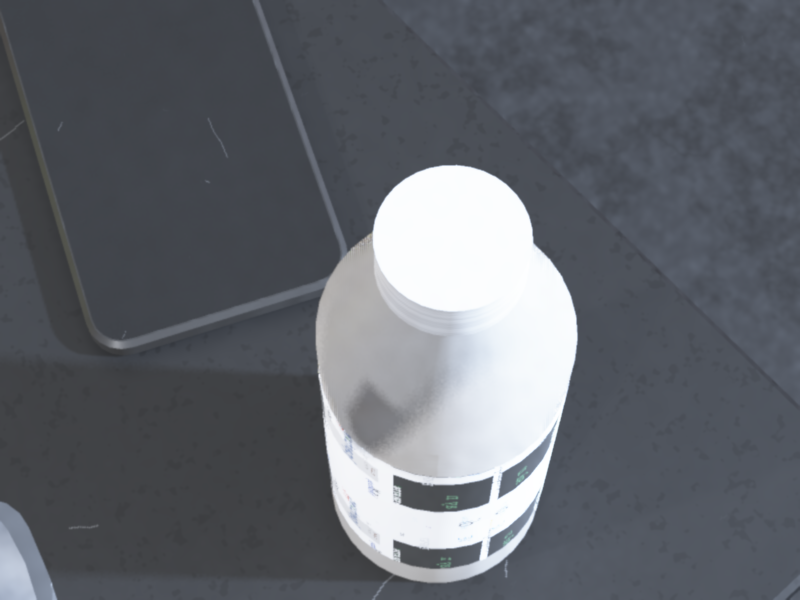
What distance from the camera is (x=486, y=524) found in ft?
1.452

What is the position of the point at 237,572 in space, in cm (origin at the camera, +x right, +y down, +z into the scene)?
(-4.3, 7.1, 48.8)

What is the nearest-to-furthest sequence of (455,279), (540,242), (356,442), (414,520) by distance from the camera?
(455,279) → (356,442) → (414,520) → (540,242)

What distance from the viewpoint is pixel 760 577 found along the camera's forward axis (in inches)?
19.21

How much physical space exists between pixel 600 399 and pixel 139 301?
0.128m

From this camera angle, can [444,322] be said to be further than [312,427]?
No

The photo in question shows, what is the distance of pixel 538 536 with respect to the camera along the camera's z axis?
1.614 feet

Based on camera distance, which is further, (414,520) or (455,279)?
(414,520)

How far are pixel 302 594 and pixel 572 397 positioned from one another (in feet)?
0.297

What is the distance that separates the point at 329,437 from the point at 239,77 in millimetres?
143

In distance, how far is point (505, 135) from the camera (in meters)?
0.537

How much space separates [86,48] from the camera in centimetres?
53.8

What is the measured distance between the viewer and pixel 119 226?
0.517m

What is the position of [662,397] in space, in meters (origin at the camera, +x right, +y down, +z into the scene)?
(0.071, 0.027, 0.507)

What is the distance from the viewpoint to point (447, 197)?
35.4cm

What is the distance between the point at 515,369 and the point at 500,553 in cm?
11.7

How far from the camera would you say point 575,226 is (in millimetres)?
526
